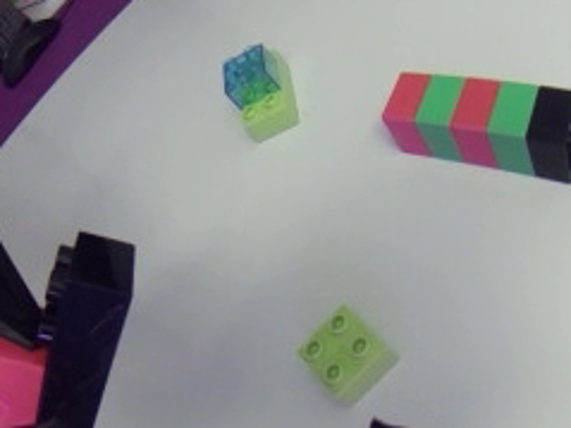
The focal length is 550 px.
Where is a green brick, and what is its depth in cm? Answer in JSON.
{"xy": [347, 357], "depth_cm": 23.1}
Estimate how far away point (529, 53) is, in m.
0.245
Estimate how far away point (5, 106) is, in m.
0.732
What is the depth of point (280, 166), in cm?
32.8
